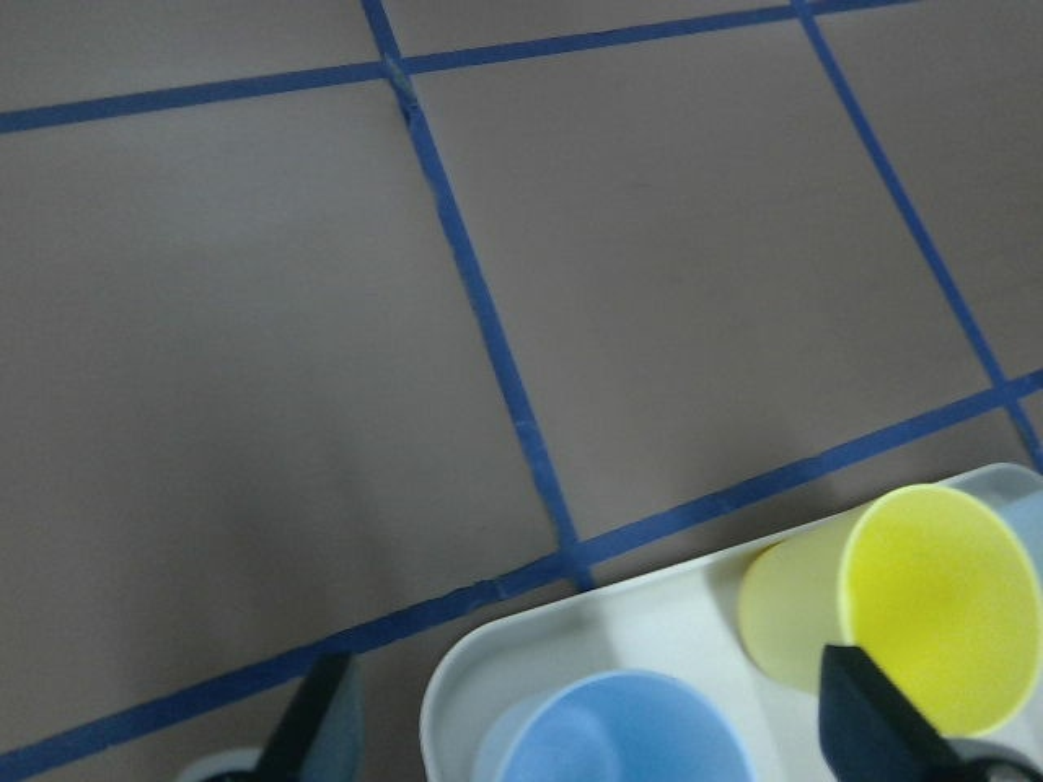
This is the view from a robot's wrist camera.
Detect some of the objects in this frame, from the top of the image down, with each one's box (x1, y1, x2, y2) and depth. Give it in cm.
yellow cup: [738, 485, 1043, 736]; 27.2 cm
white tray: [420, 520, 1043, 782]; 29.5 cm

